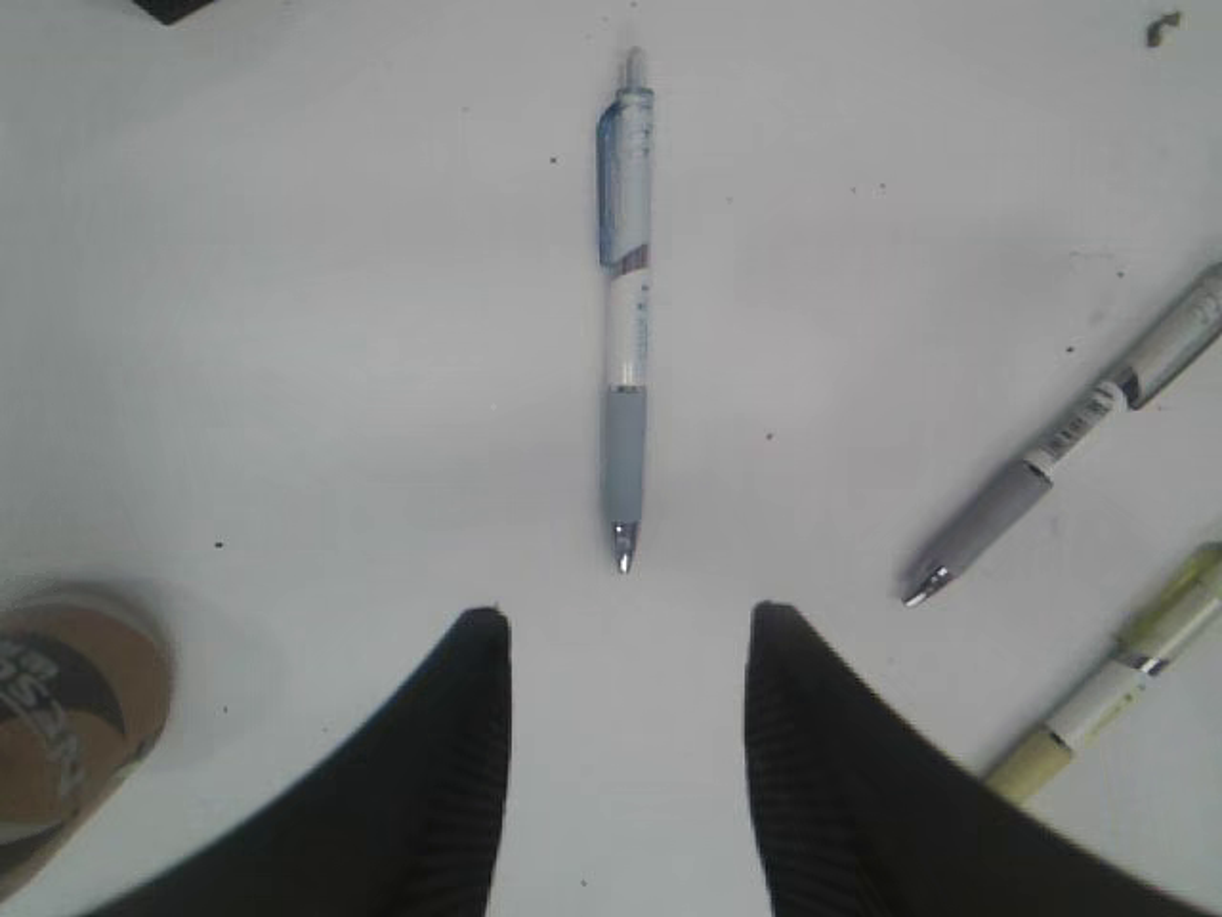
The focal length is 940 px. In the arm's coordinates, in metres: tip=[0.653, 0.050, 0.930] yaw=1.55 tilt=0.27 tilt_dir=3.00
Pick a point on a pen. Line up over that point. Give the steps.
Pen: at (625, 125)
Where the gripper would land: (604, 479)
Offset right in the image: about 0.005 m
Offset up in the image: about 0.100 m
Image right, in the arm's axes = (cos(yaw), sin(yaw)) = (cos(1.55), sin(1.55)) = (0.021, 1.000)
Image up, in the arm's axes = (-sin(yaw), cos(yaw)) = (-1.000, 0.021)
Move = offset right * image right + offset up * image up = 0.005 * (0.021, 1.000) + 0.100 * (-1.000, 0.021) = (-0.100, 0.007) m
New position = tip + move = (0.653, 0.050) + (-0.100, 0.007) = (0.553, 0.057) m
Length of the move = sqrt((-0.100)^2 + 0.007^2) = 0.100 m
Already lined up (within 0.02 m)? 0.100 >= 0.02, so no
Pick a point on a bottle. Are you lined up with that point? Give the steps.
Bottle: at (83, 663)
Where the gripper would land: (604, 479)
Offset right in the image: about -0.133 m
Offset up in the image: about -0.043 m
Image right, in the arm's axes = (cos(yaw), sin(yaw)) = (cos(1.55), sin(1.55)) = (0.021, 1.000)
Image up, in the arm's axes = (-sin(yaw), cos(yaw)) = (-1.000, 0.021)
Move = offset right * image right + offset up * image up = -0.133 * (0.021, 1.000) + (-0.043) * (-1.000, 0.021) = (0.040, -0.134) m
New position = tip + move = (0.653, 0.050) + (0.040, -0.134) = (0.693, -0.084) m
Length of the move = sqrt(0.040^2 + (-0.134)^2) = 0.140 m
Lined up (within 0.02 m)? 0.140 >= 0.02, so no
